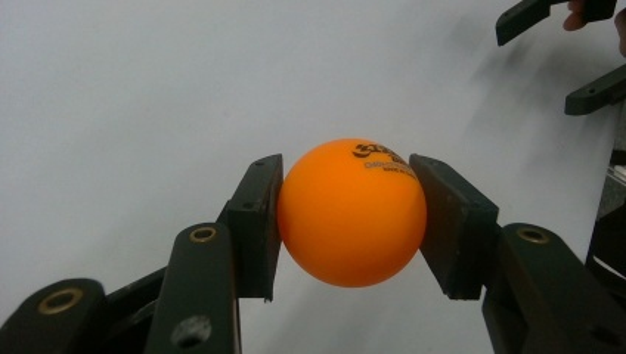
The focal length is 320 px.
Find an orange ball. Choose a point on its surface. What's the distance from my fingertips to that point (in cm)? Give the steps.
Where the fingertips would meet: at (341, 182), depth ~ 11.2 cm
Orange ball: at (350, 199), depth ~ 8.0 cm
Ahead = object depth - fingertip depth = 8.0 - 11.2 = -3.2 cm
Right of the fingertips ~ 0.0 cm
Down from the fingertips ~ 0.4 cm
Total distance = sqrt(ahead**2 + right**2 + down**2) = sqrt((-3.2)**2 + 0.0**2 + 0.4**2) = 3.2 cm
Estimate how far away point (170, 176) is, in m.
0.19
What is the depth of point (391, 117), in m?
0.24
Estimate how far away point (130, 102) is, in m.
0.21
